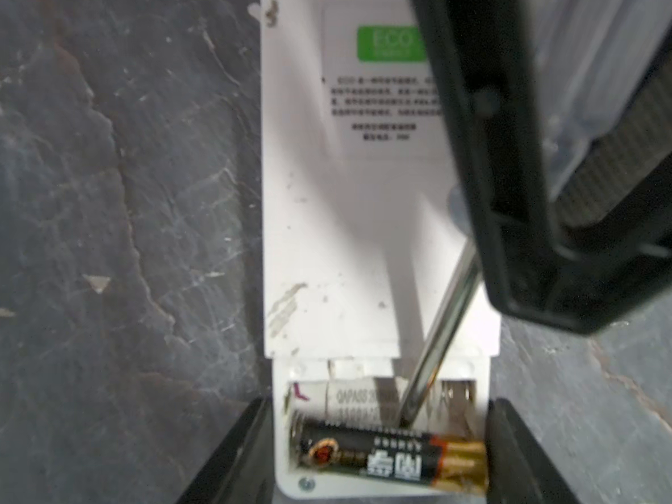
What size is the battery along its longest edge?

46 millimeters

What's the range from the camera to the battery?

86 millimeters

